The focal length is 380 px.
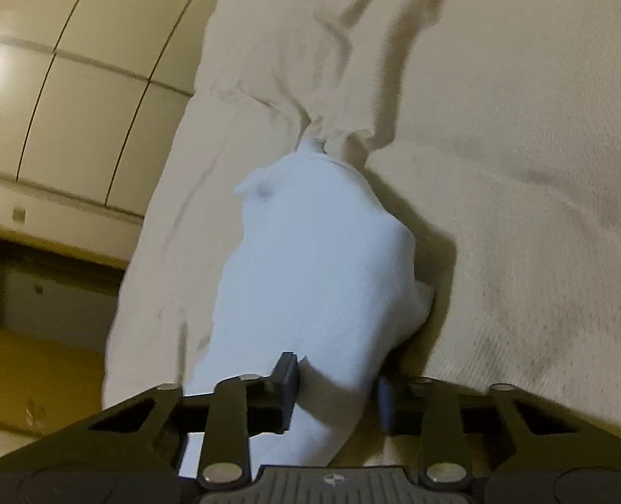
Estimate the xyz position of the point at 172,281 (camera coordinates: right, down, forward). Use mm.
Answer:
(-219, 43, 572)

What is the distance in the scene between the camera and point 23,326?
110.98 inches

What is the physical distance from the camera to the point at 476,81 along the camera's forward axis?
0.14 m

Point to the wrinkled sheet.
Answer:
(565, 162)

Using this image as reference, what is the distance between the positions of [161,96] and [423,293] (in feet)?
7.02

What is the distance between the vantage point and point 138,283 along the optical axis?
0.91 m

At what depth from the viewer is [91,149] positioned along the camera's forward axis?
183.6cm

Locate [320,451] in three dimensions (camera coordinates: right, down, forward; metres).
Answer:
(0.002, 0.071, 0.122)

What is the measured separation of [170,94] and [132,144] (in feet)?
1.14

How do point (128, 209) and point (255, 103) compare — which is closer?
point (255, 103)

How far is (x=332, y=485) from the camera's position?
54 millimetres

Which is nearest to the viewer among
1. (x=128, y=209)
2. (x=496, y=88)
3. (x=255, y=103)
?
(x=496, y=88)

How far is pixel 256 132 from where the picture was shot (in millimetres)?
412

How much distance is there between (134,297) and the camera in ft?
2.97

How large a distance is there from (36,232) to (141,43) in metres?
1.23

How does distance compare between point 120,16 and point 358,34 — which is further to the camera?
point 120,16

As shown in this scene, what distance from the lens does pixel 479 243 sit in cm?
12.1

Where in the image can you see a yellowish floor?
(10, 369)

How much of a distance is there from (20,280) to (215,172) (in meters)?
3.32
